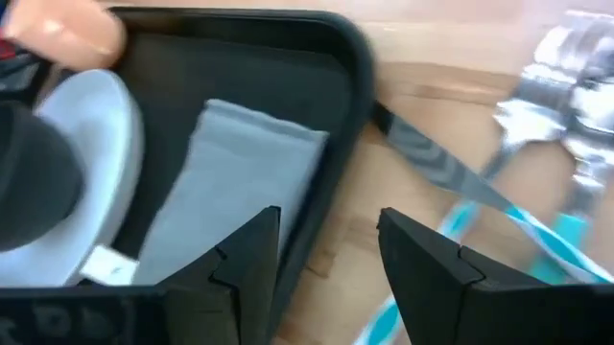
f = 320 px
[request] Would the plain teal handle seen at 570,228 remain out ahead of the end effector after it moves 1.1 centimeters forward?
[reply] yes
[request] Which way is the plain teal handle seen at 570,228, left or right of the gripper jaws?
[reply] right
